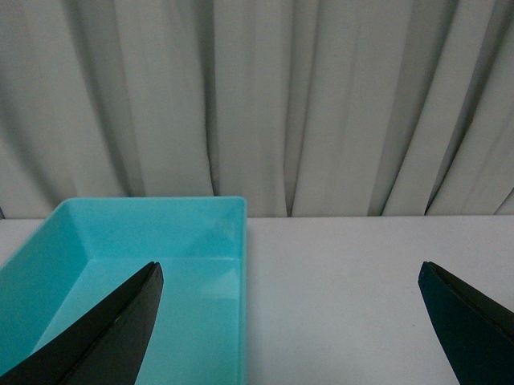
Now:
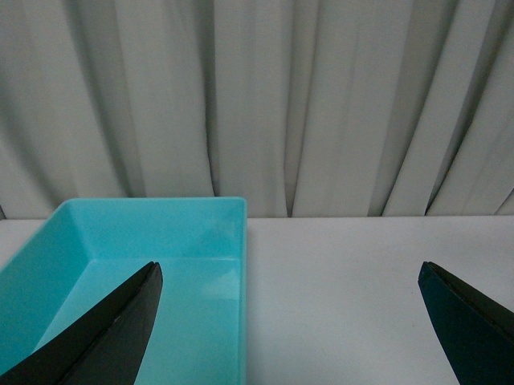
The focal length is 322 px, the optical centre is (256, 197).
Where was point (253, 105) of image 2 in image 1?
[253, 104]
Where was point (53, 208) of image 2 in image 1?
[52, 207]
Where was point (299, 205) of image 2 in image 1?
[298, 205]
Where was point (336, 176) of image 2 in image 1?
[336, 176]
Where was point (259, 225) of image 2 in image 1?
[258, 225]
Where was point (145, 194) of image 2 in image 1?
[145, 193]
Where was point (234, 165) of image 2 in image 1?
[233, 165]
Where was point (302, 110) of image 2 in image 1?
[302, 109]
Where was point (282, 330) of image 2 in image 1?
[282, 329]
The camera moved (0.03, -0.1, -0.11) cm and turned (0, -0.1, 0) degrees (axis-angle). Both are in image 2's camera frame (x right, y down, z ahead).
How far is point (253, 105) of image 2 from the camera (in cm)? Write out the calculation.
Same point in image 1: (253, 104)
Lens distortion: small
With the camera's turn undone = (253, 104) rotated by (0, 0.1, 0) degrees = (254, 104)
Disparity in x = 254 - 253 = 1 px, too small to triangulate
Depth: about 44.7 cm
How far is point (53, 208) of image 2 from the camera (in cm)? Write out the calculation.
Same point in image 1: (52, 207)
Lens distortion: small
With the camera's turn undone = (52, 207) rotated by (0, 0.1, 0) degrees = (53, 207)
Disparity in y = 207 - 208 = -1 px, too small to triangulate
Depth: about 55.9 cm
